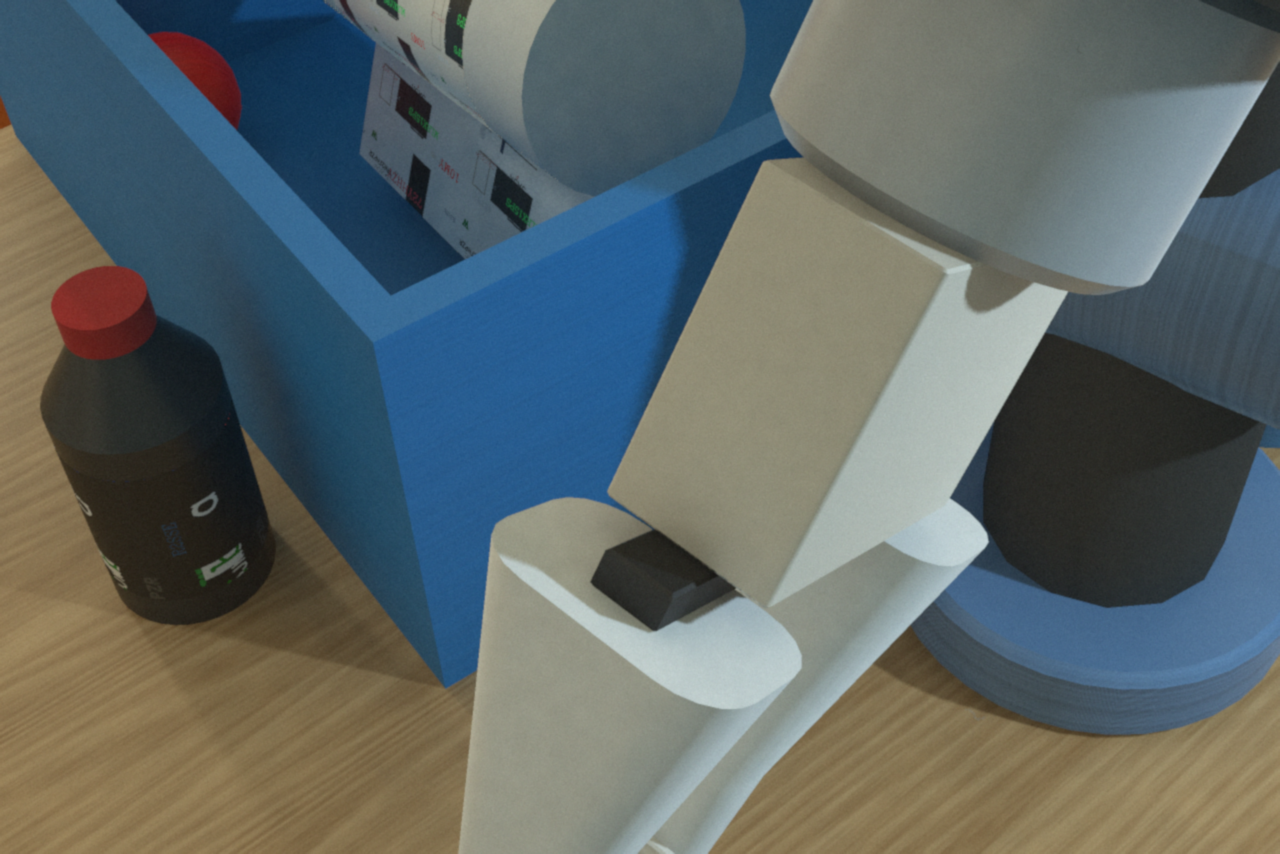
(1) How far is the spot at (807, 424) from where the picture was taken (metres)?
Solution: 0.204
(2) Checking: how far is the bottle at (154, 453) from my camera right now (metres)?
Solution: 0.547
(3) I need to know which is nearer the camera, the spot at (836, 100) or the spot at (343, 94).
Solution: spot at (836, 100)
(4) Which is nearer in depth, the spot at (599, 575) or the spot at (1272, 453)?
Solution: spot at (599, 575)
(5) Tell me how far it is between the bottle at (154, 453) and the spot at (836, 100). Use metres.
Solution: 0.393
